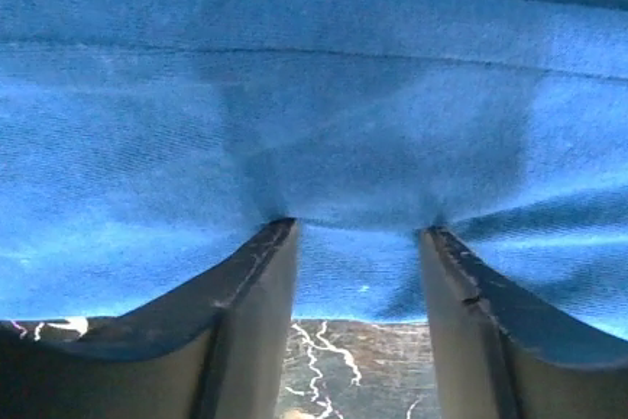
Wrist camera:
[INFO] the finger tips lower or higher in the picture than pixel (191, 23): lower
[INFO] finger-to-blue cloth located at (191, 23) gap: 7.2 cm
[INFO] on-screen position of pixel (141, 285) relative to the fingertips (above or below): below
